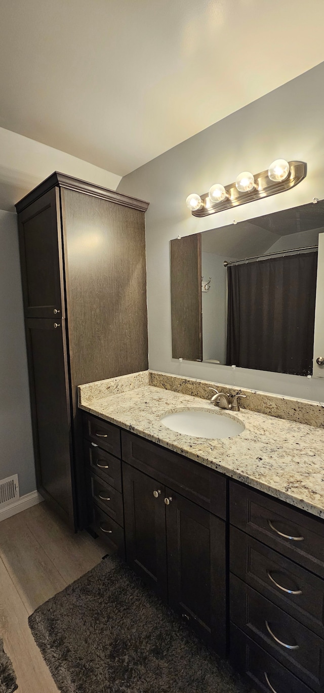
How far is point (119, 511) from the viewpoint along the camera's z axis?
1.56m

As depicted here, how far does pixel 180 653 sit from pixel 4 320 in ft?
6.33

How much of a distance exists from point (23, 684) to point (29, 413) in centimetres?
136

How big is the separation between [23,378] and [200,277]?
4.52 ft

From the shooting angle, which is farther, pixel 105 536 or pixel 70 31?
pixel 105 536

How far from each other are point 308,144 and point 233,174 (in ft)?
1.24

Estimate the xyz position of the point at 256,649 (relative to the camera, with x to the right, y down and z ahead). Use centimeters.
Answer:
(30, 97, 98)

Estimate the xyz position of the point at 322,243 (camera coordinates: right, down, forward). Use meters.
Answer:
(0.66, -0.43, 1.27)

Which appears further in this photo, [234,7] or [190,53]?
[190,53]

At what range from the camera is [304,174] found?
1.28 m

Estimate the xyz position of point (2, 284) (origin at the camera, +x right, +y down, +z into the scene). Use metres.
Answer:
(-1.02, -0.40, 1.97)

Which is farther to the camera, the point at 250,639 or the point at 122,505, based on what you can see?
the point at 122,505

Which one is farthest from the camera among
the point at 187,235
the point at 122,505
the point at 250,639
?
the point at 187,235

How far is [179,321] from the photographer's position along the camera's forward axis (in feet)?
6.36

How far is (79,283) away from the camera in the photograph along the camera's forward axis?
169 cm

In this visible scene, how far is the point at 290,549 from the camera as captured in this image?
87cm

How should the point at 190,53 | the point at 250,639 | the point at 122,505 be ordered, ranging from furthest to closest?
the point at 122,505
the point at 190,53
the point at 250,639

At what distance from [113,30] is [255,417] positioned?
1.64 metres

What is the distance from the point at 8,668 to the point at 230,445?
1.22 meters

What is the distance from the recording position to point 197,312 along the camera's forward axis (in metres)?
1.81

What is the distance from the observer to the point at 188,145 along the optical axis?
177cm

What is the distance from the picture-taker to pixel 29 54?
1.20 meters

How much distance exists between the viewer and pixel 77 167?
6.50 ft
